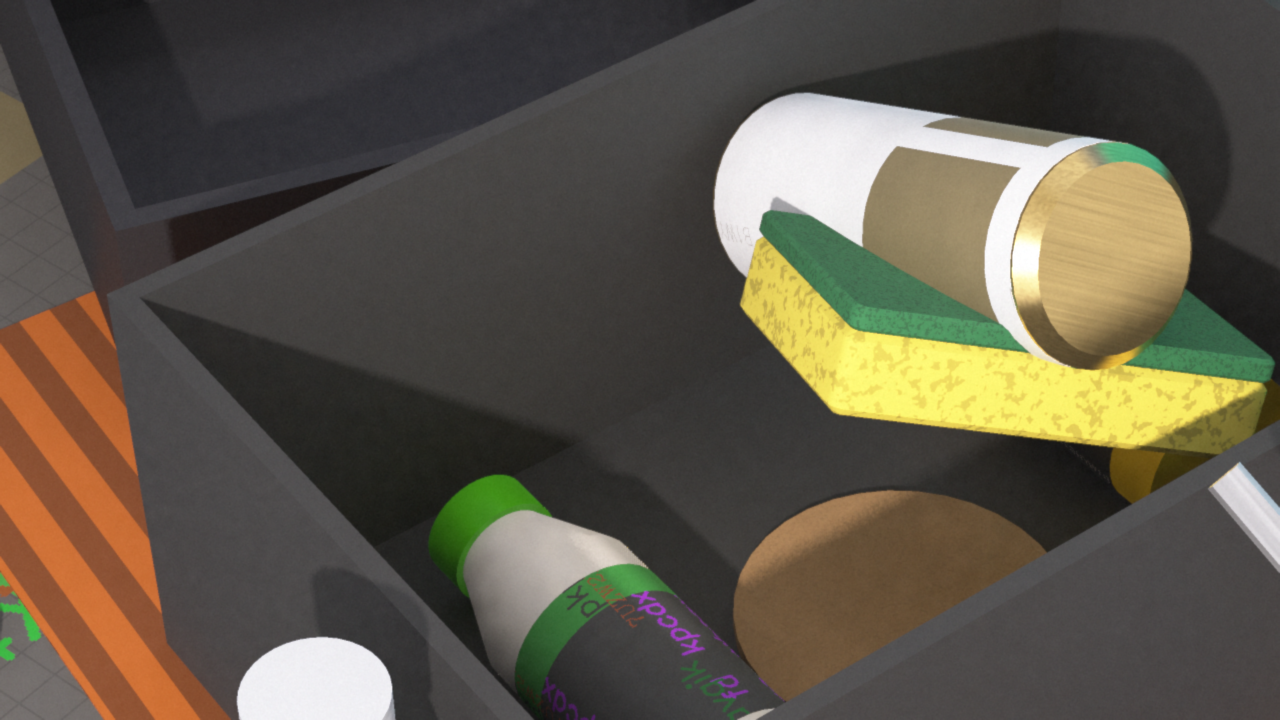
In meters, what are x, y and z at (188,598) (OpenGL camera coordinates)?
(-0.112, -0.059, -0.797)

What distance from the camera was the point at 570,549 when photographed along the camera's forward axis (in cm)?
78.5

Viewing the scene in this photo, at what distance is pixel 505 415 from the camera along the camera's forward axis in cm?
85.2

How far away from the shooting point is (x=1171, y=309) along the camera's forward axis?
2.450ft

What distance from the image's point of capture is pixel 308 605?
72.1cm

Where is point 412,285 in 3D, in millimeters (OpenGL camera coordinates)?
(-57, 19, -802)

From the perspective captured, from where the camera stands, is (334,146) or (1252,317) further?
(334,146)

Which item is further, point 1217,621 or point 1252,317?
point 1252,317

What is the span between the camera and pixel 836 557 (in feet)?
2.750

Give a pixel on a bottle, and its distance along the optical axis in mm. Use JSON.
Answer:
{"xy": [584, 617], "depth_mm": 770}

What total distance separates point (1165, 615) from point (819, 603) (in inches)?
5.14

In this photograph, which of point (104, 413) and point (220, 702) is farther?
point (104, 413)

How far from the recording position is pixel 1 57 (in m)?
1.018

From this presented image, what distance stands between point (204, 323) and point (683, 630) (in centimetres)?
13.6

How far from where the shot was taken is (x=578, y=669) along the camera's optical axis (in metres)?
0.765

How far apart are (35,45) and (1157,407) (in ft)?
1.143

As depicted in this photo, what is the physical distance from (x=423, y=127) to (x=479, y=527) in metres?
0.212

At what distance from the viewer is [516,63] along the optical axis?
100.4 cm
